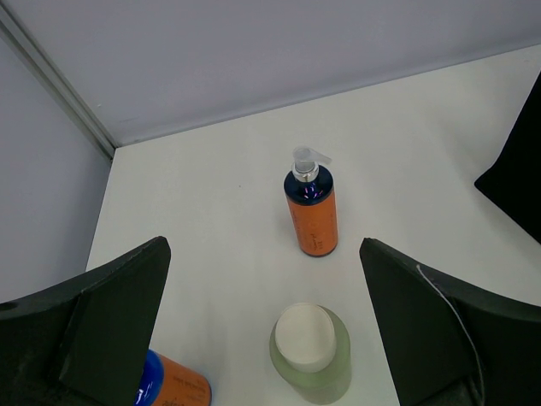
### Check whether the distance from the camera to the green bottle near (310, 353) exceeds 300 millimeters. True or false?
false

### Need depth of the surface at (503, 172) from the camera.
43.5 centimeters

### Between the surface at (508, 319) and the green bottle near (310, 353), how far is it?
20.3 centimeters

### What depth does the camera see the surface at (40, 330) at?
6.6 centimeters

